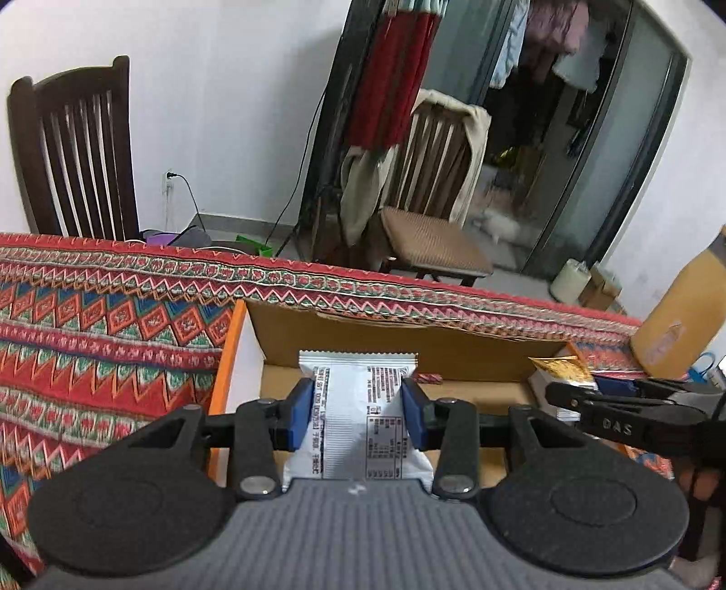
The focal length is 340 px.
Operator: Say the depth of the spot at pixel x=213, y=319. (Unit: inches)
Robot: 12.0 in.
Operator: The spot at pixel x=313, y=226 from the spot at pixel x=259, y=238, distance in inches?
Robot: 11.3 in.
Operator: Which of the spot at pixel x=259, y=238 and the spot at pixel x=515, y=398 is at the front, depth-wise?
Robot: The spot at pixel x=515, y=398.
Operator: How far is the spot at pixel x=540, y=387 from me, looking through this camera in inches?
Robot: 12.7 in.
